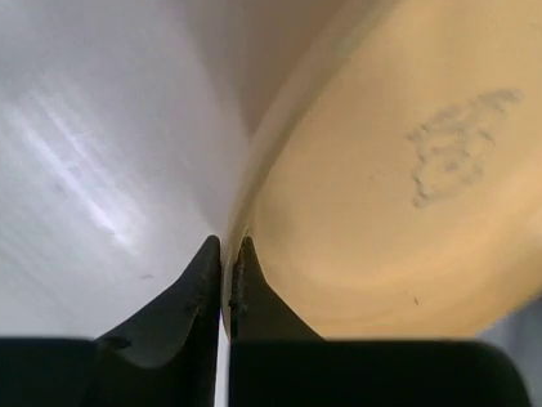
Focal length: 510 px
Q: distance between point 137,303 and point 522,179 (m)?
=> 0.164
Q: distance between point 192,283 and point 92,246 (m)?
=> 0.096
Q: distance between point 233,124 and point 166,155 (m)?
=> 0.024
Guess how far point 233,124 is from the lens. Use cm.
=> 16.0
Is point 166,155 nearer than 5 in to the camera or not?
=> Nope.
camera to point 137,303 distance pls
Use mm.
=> 215
